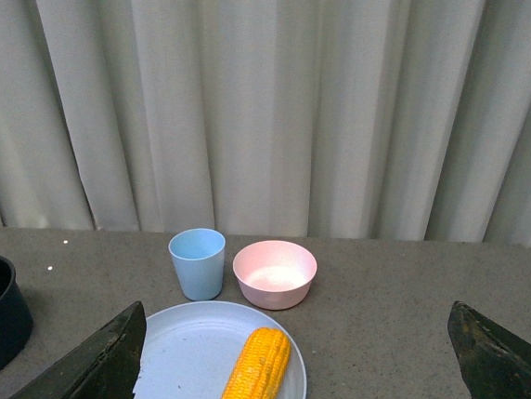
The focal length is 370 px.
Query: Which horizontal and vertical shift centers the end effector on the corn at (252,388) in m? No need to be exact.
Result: 0.02 to the left and 0.24 down
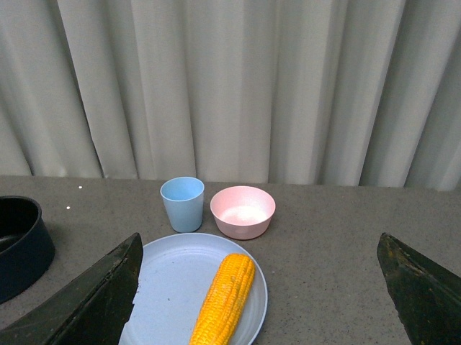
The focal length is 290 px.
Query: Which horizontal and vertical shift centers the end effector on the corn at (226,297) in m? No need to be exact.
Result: 0.01 to the left and 0.24 down
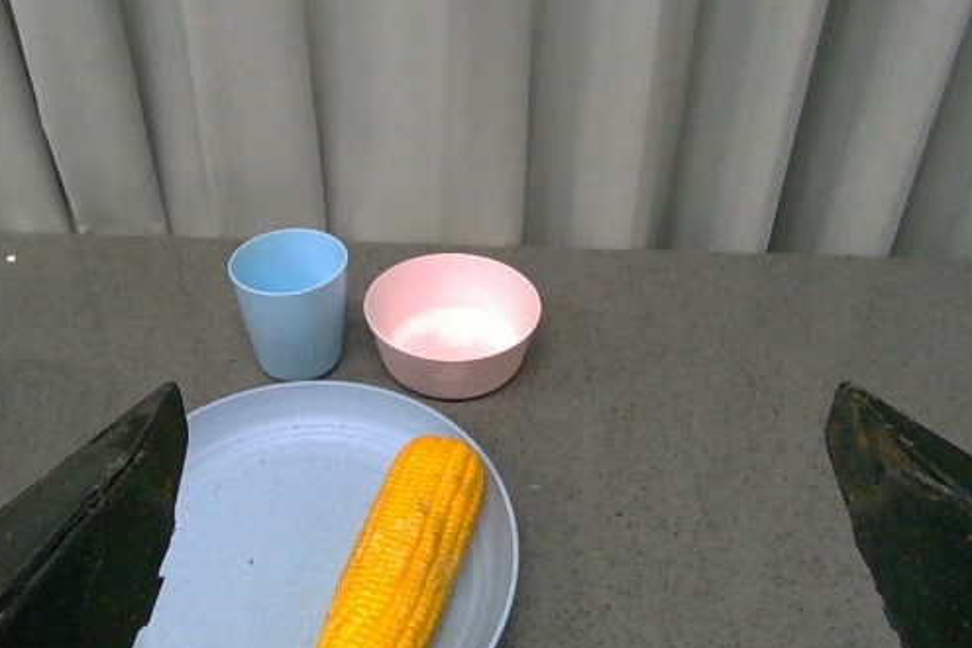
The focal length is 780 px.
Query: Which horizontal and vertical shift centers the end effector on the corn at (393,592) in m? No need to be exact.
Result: 0.02 to the left and 0.24 down
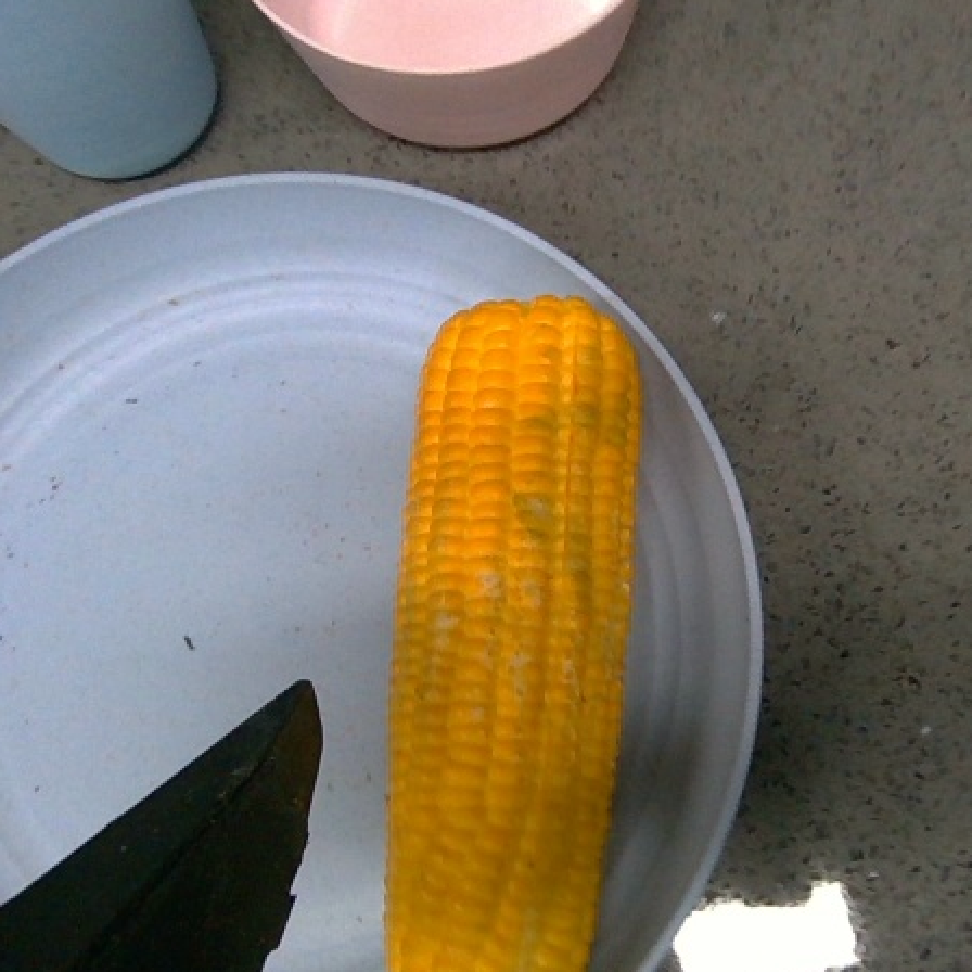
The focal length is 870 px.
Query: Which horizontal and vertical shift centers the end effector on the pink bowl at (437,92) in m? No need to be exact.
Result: 0.05 to the left and 0.05 up
